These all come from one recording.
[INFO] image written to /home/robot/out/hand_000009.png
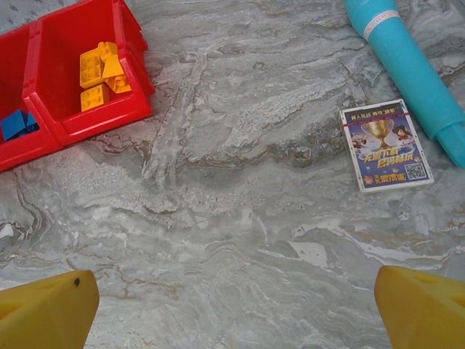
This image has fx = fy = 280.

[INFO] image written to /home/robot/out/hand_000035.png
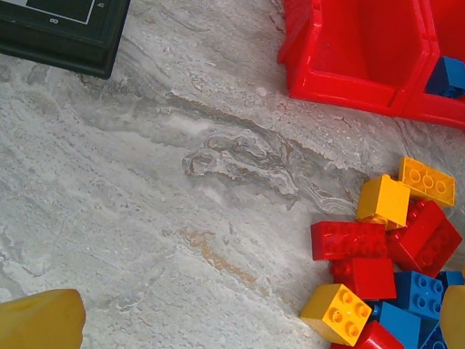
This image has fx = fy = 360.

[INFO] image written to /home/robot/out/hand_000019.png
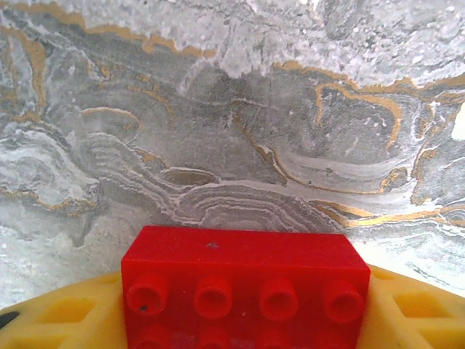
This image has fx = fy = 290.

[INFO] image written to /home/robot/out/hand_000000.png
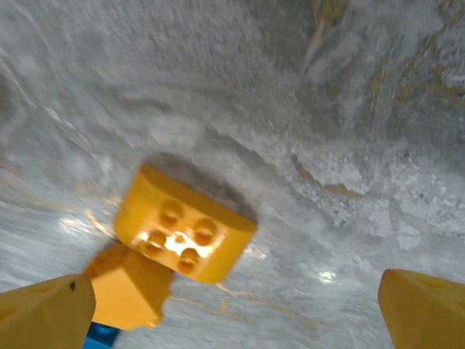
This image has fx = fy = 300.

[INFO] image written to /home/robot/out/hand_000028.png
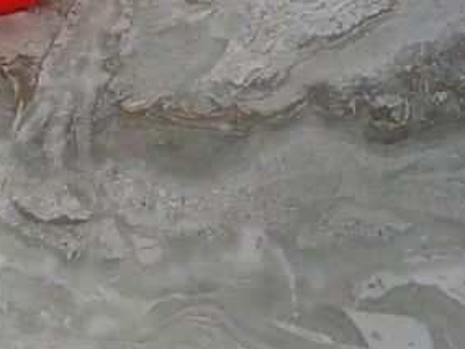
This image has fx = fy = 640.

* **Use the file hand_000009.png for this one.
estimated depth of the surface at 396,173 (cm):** 25
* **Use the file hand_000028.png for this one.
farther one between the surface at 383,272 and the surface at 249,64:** surface at 249,64
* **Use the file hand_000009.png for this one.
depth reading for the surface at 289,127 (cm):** 31
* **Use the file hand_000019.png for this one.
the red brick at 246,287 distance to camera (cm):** 7
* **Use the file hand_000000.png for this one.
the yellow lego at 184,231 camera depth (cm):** 13
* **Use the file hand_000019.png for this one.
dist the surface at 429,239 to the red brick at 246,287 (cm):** 7
